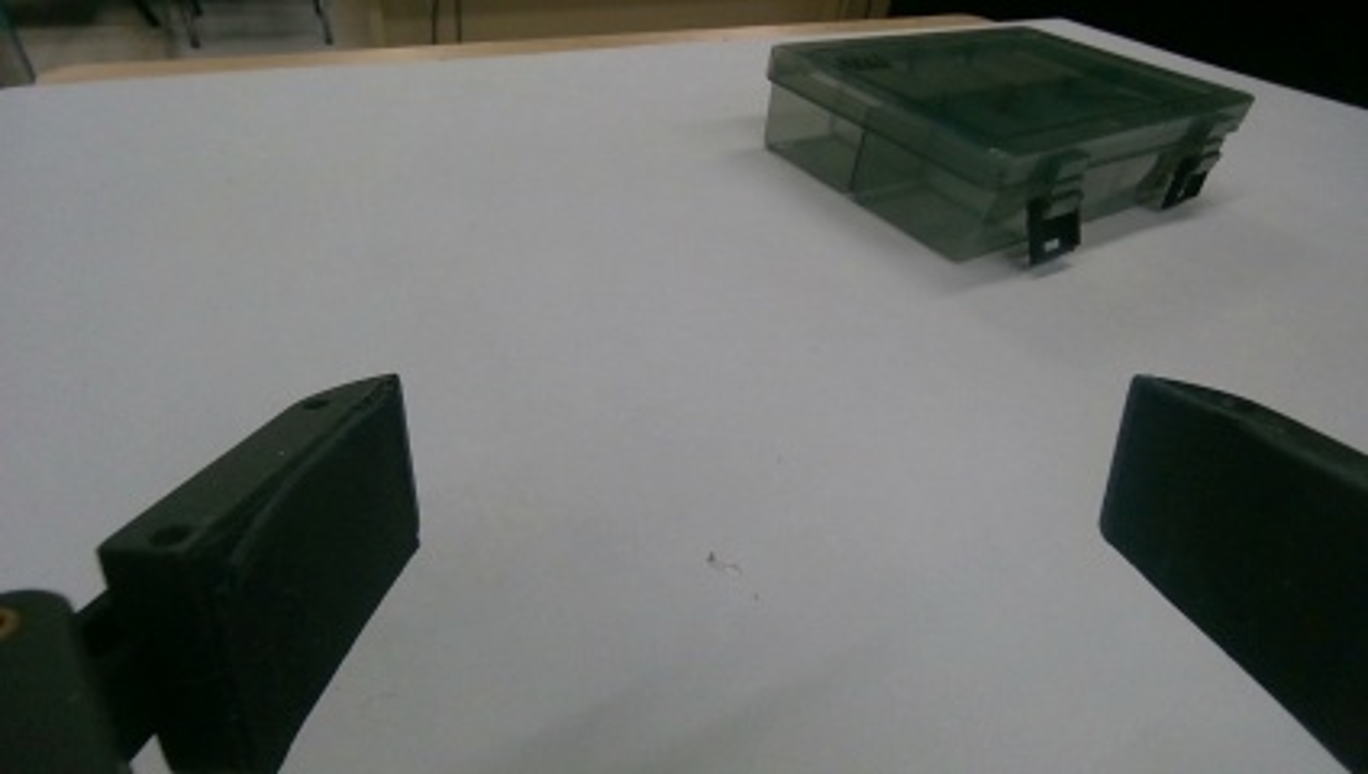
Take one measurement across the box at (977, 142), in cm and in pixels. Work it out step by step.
Physical size ≈ 21.0 cm
Edges: (767, 125), (1217, 162)
Size in the image = sqrt((1217 - 767)^2 + (162 - 125)^2) = 452 px
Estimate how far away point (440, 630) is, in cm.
13.7
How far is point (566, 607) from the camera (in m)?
0.144
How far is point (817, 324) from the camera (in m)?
0.234
